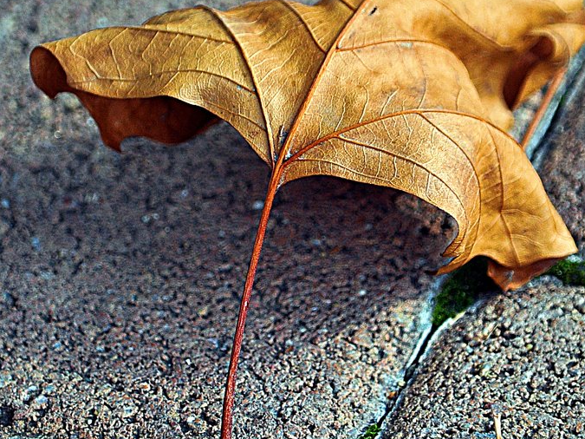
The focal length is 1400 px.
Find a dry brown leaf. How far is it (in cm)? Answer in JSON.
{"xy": [354, 100], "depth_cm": 26.3}
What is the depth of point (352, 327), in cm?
27.6
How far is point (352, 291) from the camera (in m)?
0.282
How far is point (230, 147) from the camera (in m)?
0.311
